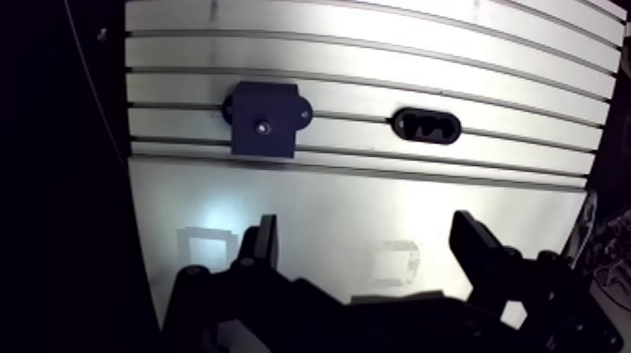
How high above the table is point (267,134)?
6.7 centimetres

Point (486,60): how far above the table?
0.0 centimetres

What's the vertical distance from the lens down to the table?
46.4 centimetres

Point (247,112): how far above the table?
6.8 centimetres

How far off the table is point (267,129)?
7.2 centimetres

